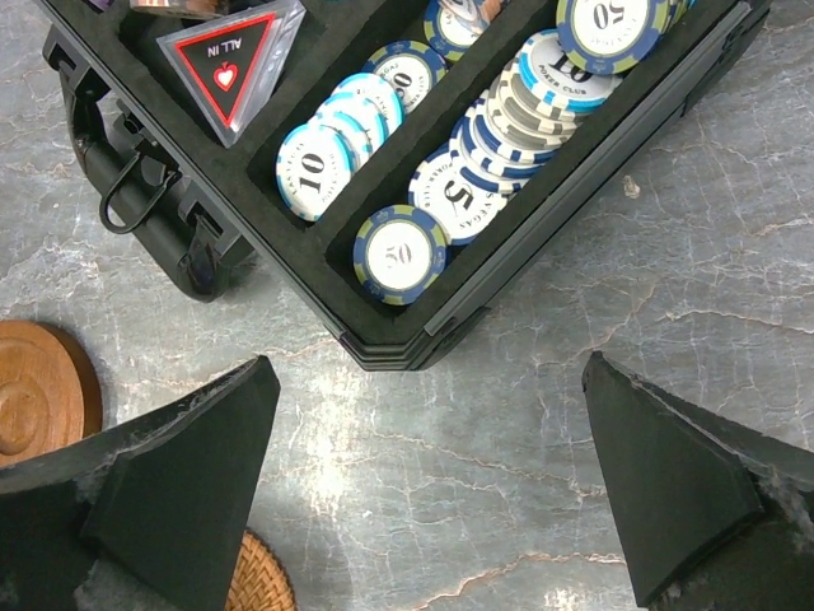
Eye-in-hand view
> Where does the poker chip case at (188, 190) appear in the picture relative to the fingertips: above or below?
above
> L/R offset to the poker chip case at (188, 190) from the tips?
left 105 mm
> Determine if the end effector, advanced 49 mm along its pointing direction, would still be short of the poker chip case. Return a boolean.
true
